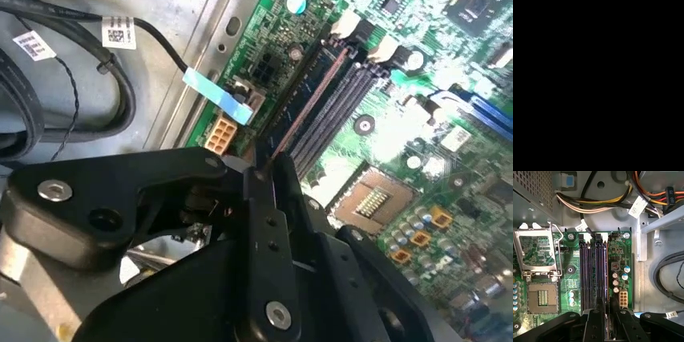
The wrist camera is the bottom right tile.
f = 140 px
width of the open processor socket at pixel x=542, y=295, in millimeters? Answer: Probably around 40mm.
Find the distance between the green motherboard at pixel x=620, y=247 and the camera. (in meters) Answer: Around 0.183m.
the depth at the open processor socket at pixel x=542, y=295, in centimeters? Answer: 18.5cm from the camera.
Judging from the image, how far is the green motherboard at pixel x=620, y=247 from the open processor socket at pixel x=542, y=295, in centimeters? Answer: Looks like 12.1cm.
